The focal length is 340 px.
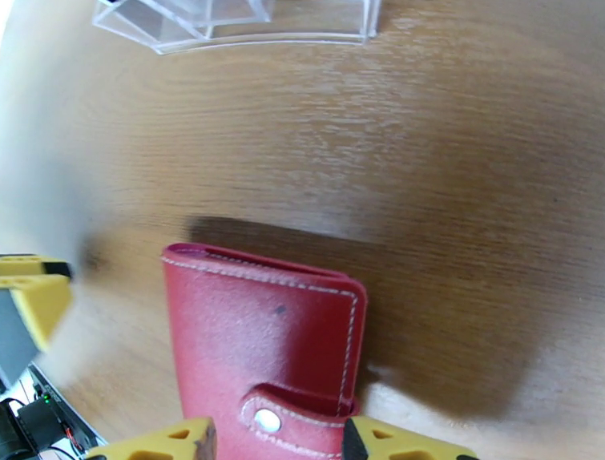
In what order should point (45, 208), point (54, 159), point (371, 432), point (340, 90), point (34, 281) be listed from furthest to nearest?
1. point (45, 208)
2. point (54, 159)
3. point (34, 281)
4. point (340, 90)
5. point (371, 432)

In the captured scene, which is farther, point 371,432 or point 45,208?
point 45,208

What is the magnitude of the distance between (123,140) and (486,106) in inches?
6.06

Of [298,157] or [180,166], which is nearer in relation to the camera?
[298,157]

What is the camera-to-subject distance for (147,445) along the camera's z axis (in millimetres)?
61

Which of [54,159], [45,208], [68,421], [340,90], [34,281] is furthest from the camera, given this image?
[68,421]

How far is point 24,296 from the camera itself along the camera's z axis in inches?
4.46

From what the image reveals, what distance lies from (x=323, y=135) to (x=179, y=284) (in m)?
0.068

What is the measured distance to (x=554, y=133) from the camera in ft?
0.228

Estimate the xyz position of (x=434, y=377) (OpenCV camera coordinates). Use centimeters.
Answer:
(4.4, 4.8, 9.7)

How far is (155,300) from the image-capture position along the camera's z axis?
0.497 ft

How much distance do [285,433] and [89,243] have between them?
0.158m

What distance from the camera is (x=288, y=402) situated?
0.325ft

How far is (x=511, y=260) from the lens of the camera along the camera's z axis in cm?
8.1

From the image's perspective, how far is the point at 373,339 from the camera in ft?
0.342

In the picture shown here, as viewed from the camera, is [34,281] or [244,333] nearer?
[244,333]

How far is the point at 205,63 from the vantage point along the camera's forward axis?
0.115 meters

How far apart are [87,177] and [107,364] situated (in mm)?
131

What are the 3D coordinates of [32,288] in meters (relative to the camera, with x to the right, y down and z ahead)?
(-0.130, 0.026, 0.119)

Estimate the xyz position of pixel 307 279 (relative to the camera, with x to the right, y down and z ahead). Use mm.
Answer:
(1, 13, 92)

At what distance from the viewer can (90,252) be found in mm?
177

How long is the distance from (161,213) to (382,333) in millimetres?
102

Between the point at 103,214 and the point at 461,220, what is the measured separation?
6.71 inches
